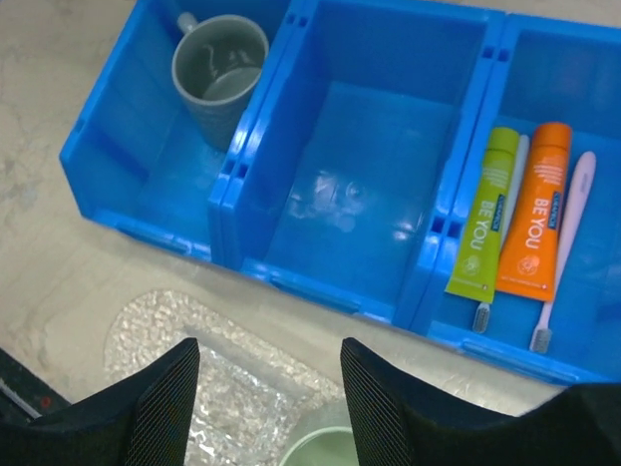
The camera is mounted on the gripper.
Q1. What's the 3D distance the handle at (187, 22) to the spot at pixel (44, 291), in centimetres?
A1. 30.8

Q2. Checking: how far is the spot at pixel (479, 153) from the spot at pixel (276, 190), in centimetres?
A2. 16.8

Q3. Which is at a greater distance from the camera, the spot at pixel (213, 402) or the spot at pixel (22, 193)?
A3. spot at pixel (22, 193)

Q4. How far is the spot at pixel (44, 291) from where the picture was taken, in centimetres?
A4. 43.0

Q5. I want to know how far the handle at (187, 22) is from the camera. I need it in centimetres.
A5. 39.9

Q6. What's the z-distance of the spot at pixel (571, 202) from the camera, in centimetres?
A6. 38.2

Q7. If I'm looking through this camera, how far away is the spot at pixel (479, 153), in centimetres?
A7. 29.8

